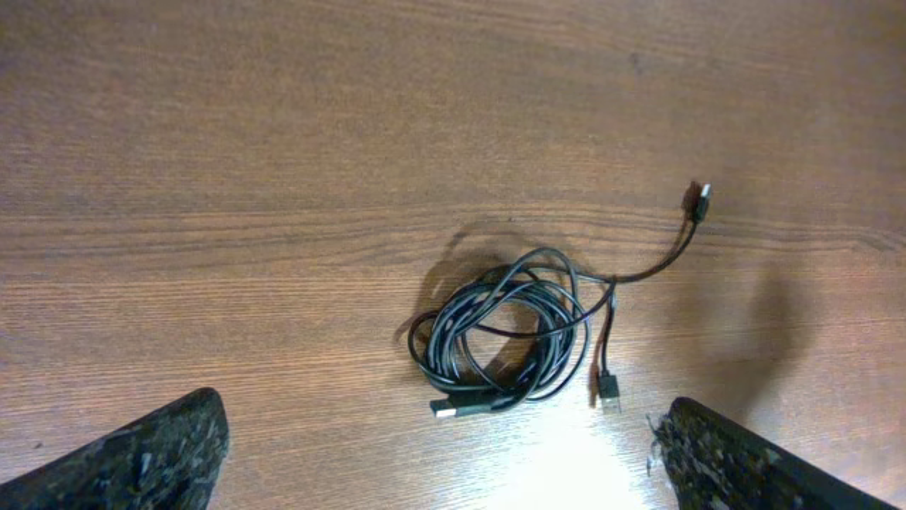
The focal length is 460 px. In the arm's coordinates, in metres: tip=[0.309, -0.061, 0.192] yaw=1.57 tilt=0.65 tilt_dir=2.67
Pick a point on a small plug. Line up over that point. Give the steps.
Small plug: pixel (702, 200)
Going straight down, the gripper lands at: (345, 344)
Error right in the image ≈ 0.291 m
Error up in the image ≈ 0.115 m
Image right, in the arm's axes = (cos(yaw), sin(yaw)) = (cos(1.57), sin(1.57)) = (0.001, 1.000)
Image up, in the arm's axes = (-sin(yaw), cos(yaw)) = (-1.000, 0.001)
Move = error right · image right + error up · image up = 0.291 · (0.001, 1.000) + 0.115 · (-1.000, 0.001) = (-0.115, 0.291) m
Target = tip + move = (0.309, -0.061) + (-0.115, 0.291) = (0.194, 0.230) m
Length of the move = √((-0.115)² + 0.291²) = 0.313 m
Lined up before moving (within 0.02 m)? 0.313 ≥ 0.02, so no
